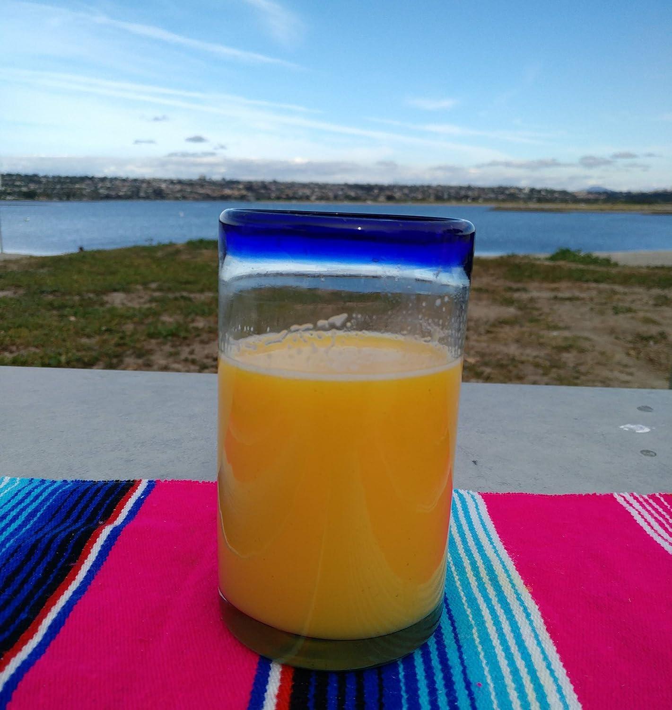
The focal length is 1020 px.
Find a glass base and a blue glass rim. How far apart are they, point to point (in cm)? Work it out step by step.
Glass base: at (326, 647), depth: about 34.1 cm
Blue glass rim: at (345, 222), depth: about 31.0 cm
Gap in the image plane: about 13.8 cm
Depth gap = 34.1 - 31.0 = 3.1 cm
Straight-line distance = sqrt(gap in the image plane^2 + depth gap^2) = sqrt(13.8^2 + 3.1^2) = 14.1 cm
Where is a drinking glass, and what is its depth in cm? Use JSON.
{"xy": [338, 430], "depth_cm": 32.8}
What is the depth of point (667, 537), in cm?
43.6
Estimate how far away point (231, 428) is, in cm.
35.3
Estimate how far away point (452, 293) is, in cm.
34.5
